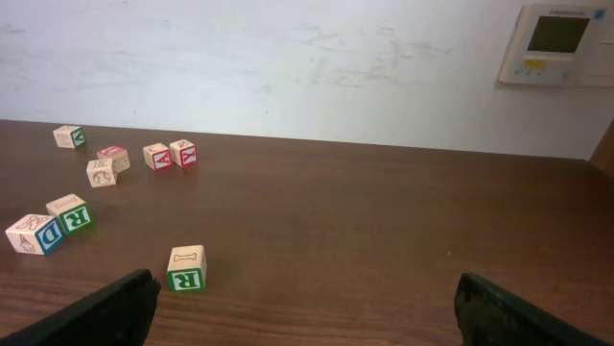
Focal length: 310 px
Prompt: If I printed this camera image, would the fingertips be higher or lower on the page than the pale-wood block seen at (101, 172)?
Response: Lower.

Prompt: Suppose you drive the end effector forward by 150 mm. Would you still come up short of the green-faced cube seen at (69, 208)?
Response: Yes.

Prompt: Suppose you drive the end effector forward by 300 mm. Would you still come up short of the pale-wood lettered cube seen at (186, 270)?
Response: No.

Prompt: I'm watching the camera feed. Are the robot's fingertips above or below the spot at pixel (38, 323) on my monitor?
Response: Above.

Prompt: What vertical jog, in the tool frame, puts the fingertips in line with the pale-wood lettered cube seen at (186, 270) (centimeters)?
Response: Down: 12.6 cm.

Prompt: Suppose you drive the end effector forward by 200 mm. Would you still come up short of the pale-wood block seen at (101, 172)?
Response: Yes.

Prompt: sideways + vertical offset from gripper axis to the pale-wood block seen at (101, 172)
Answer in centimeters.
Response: Left: 28.5 cm and down: 10.8 cm.

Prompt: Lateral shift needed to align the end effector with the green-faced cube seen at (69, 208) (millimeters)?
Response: Left: 265 mm.

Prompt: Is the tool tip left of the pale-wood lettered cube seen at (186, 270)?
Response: No.

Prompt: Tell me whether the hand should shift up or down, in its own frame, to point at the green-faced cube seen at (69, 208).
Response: Down.

